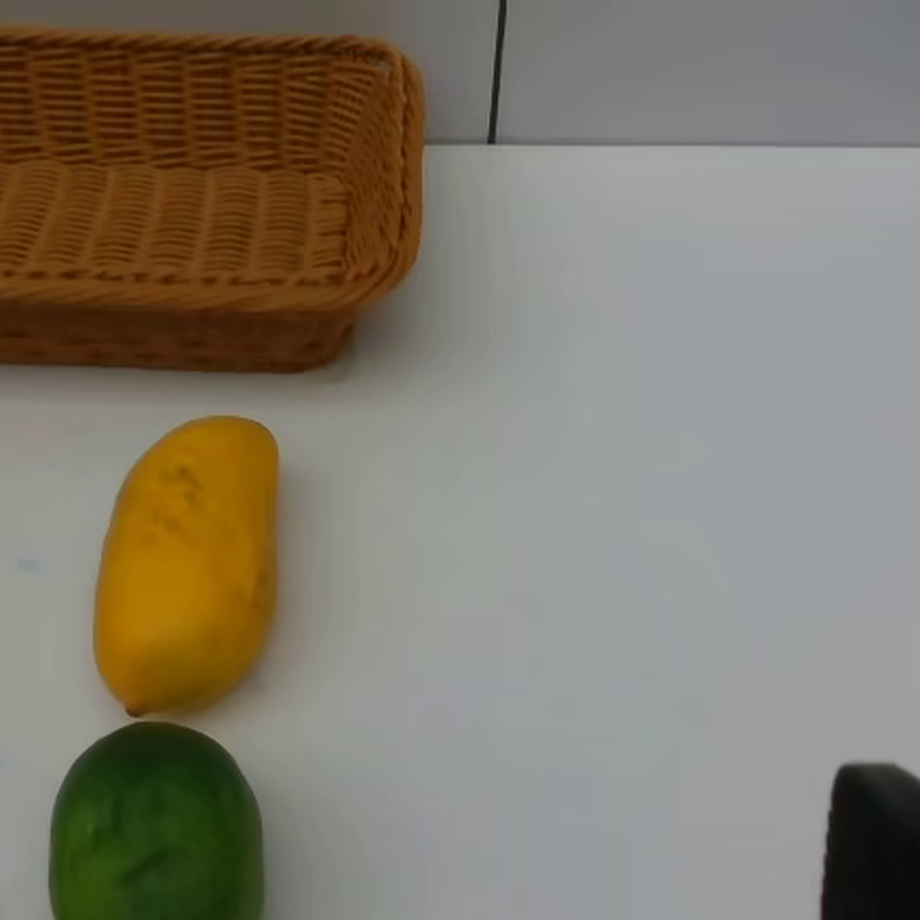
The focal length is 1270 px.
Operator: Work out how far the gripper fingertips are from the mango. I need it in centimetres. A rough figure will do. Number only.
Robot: 29
